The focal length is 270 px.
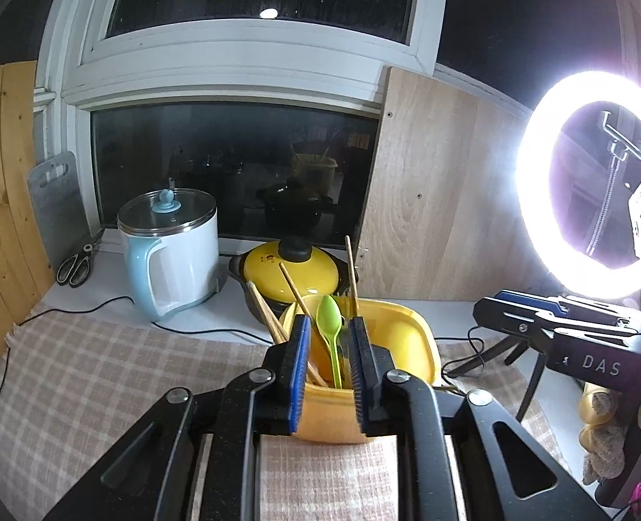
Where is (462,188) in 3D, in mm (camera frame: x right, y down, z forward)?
(252, -127, 423)

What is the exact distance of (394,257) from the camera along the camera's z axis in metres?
0.472

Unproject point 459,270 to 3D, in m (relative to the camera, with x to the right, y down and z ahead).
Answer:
(0.280, 0.021, 0.498)

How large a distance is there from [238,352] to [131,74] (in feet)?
1.633

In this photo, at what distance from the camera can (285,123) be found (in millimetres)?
443

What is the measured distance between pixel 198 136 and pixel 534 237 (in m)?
0.551

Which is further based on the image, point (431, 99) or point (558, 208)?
point (431, 99)

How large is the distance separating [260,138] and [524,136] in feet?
1.383

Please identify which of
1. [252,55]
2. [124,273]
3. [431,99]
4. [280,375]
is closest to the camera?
[280,375]

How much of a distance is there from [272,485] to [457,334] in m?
0.397

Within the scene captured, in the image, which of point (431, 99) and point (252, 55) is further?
point (431, 99)

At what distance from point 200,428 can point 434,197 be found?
45.9 cm

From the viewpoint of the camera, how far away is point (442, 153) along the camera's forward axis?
1.296ft

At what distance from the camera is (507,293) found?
0.167 m

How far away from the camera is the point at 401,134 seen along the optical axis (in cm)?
37.9

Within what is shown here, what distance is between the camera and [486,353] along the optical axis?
1.043 ft

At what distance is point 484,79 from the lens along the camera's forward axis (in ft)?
1.275

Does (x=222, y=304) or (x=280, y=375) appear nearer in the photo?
(x=280, y=375)

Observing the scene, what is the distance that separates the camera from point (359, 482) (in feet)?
0.715

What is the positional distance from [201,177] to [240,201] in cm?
9.6

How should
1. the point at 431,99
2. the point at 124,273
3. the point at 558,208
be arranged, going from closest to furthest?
the point at 558,208 < the point at 431,99 < the point at 124,273

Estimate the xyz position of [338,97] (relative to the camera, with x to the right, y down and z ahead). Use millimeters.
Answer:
(28, -261, 378)

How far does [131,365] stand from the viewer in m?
0.282
